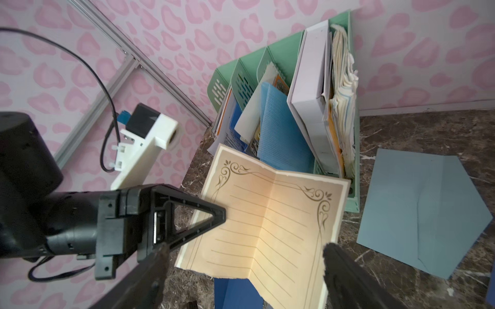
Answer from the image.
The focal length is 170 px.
In the direction the gripper is pointing, how far off is the blue envelope at <427, 216>?
Roughly 18.7 centimeters

Does the blue envelope at <427, 216> lie on the left-hand or right-hand side of the gripper?
Right

